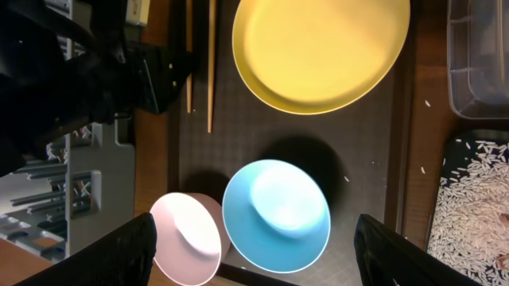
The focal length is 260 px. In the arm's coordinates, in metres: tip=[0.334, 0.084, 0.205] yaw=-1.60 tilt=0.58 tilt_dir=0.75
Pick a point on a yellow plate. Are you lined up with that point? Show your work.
Yellow plate: pixel (316, 47)
Spot straight below the gripper: (333, 169)
Offset right in the picture ~ -0.018 m
Offset up in the picture ~ 0.136 m
Picture right, in the arm's axes = (cos(yaw), sin(yaw)) = (cos(-1.60), sin(-1.60)) = (-0.029, -1.000)
Picture up, in the arm's axes = (-sin(yaw), cos(yaw)) = (1.000, -0.029)
Move = offset right * picture right + offset up * picture up = -0.018 * (-0.029, -1.000) + 0.136 * (1.000, -0.029) = (0.137, 0.014) m
New position = tip + move = (0.334, 0.084) + (0.137, 0.014) = (0.471, 0.098) m
Length of the move = sqrt(0.137**2 + 0.014**2) = 0.138 m
Lined up (within 0.02 m)? 0.138 >= 0.02, so no
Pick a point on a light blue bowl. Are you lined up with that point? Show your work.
Light blue bowl: pixel (276, 214)
Spot straight below the gripper: (333, 169)
Offset right in the picture ~ -0.066 m
Offset up in the picture ~ -0.060 m
Picture right, in the arm's axes = (cos(yaw), sin(yaw)) = (cos(-1.60), sin(-1.60)) = (-0.029, -1.000)
Picture up, in the arm's axes = (-sin(yaw), cos(yaw)) = (1.000, -0.029)
Move = offset right * picture right + offset up * picture up = -0.066 * (-0.029, -1.000) + (-0.060) * (1.000, -0.029) = (-0.058, 0.068) m
New position = tip + move = (0.334, 0.084) + (-0.058, 0.068) = (0.276, 0.152) m
Length of the move = sqrt((-0.058)**2 + 0.068**2) = 0.089 m
Lined up (within 0.02 m)? 0.089 >= 0.02, so no
